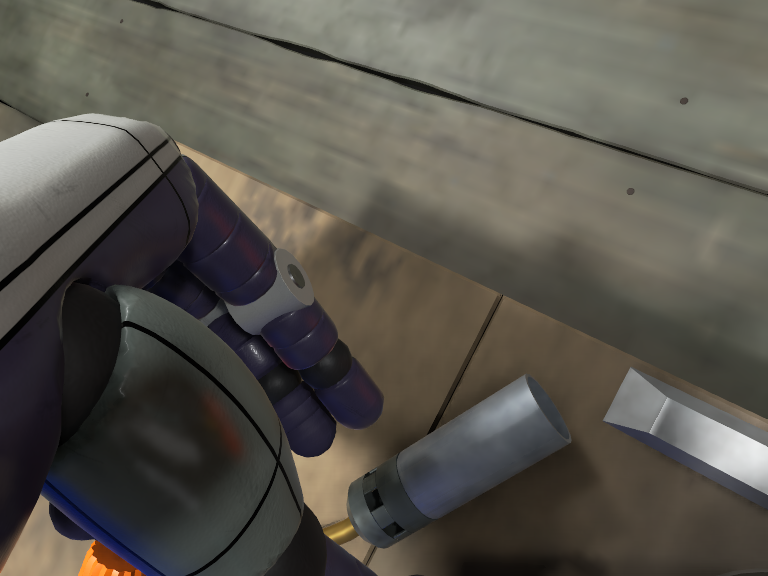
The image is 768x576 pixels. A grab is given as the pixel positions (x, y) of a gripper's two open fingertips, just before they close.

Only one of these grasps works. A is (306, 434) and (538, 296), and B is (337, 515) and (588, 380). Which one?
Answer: B

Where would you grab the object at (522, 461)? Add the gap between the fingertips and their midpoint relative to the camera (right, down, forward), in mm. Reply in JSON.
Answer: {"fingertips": [[425, 399], [497, 537]], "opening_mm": 44, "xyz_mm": [22, 52, 190]}

